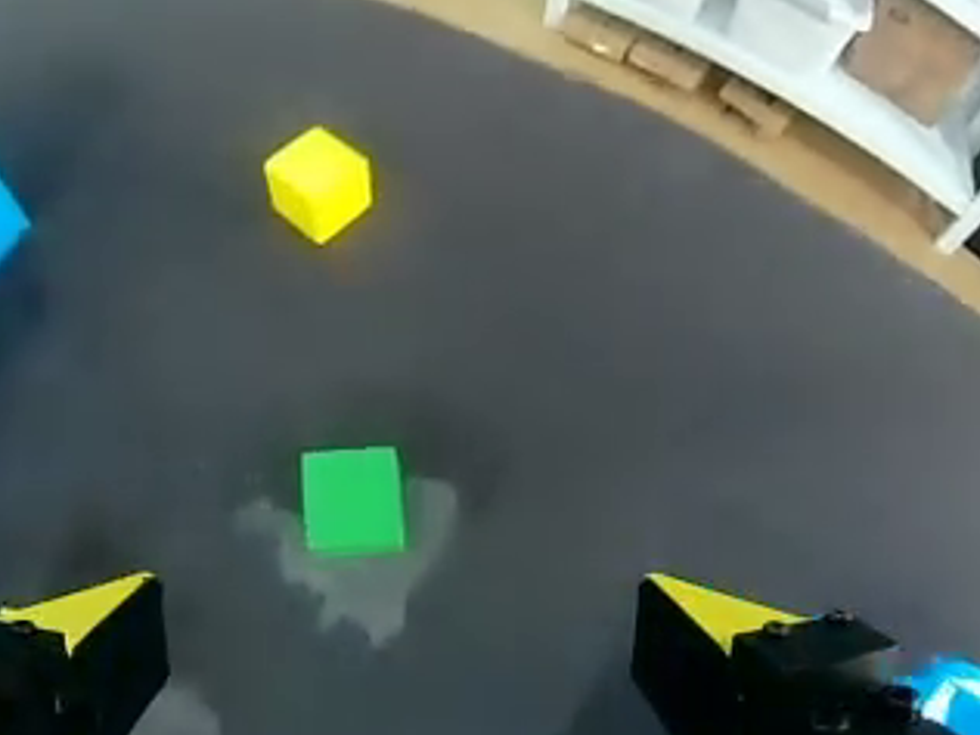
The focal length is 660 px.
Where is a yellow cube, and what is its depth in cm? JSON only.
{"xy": [317, 175], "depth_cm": 24.6}
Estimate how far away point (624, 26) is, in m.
1.339
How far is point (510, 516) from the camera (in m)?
0.218
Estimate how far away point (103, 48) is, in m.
0.321
